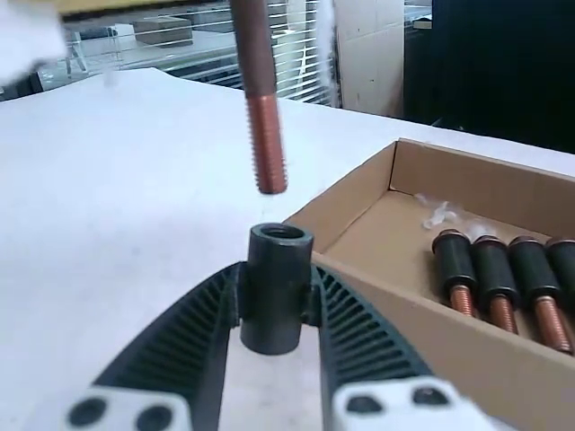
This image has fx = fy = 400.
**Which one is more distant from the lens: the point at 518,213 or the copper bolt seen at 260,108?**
The point at 518,213, it's more distant.

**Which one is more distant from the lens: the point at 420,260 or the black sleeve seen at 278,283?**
The point at 420,260, it's more distant.

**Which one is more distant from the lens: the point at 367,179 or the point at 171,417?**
The point at 367,179, it's more distant.

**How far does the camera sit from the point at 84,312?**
Around 20.7 centimetres.

